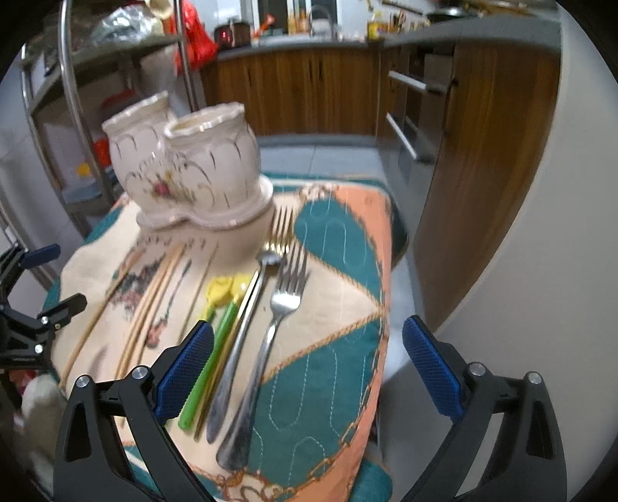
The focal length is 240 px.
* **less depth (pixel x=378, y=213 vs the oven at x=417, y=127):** Pixel x=378, y=213
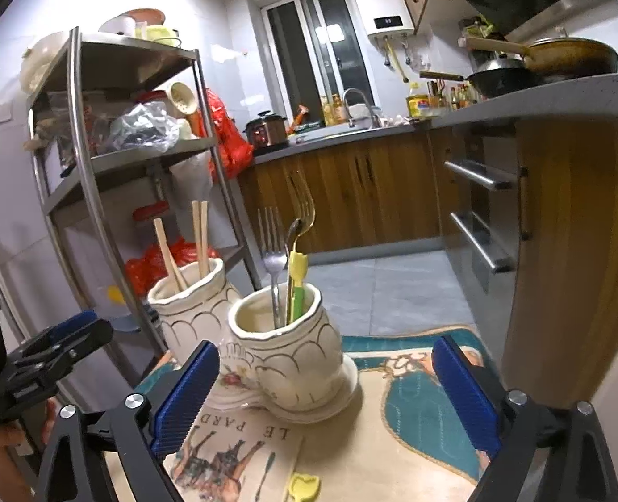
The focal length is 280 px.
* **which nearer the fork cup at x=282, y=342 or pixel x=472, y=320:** The fork cup at x=282, y=342
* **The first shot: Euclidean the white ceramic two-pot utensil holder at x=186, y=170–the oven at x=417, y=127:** 0.735 meters
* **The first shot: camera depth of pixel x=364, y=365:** 0.146 meters
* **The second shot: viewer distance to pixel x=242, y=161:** 1.472 meters
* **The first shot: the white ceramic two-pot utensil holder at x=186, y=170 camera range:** 0.175 meters
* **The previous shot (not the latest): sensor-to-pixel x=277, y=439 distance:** 0.113 meters
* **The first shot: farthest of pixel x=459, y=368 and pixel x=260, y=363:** Pixel x=260, y=363
